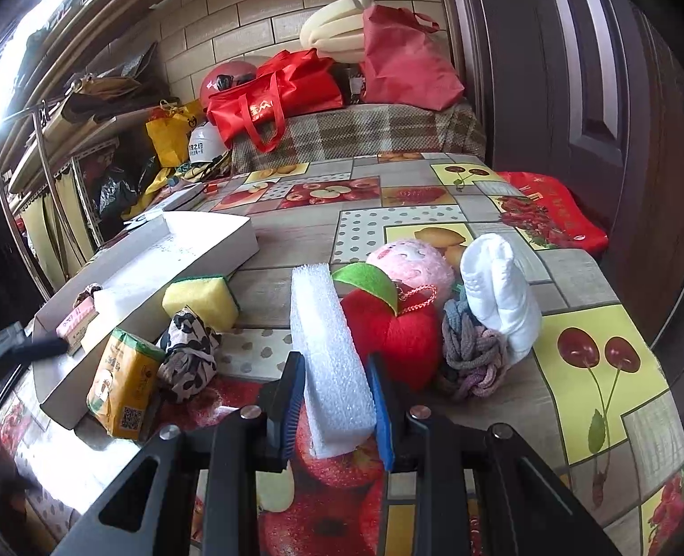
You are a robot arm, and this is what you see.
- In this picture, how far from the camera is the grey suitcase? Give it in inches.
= No grey suitcase visible
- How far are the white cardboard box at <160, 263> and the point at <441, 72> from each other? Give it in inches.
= 28.2
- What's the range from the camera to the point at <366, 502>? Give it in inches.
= 3.9
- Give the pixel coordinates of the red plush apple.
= <397, 335>
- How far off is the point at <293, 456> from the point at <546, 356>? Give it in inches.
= 6.7
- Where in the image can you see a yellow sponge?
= <202, 299>
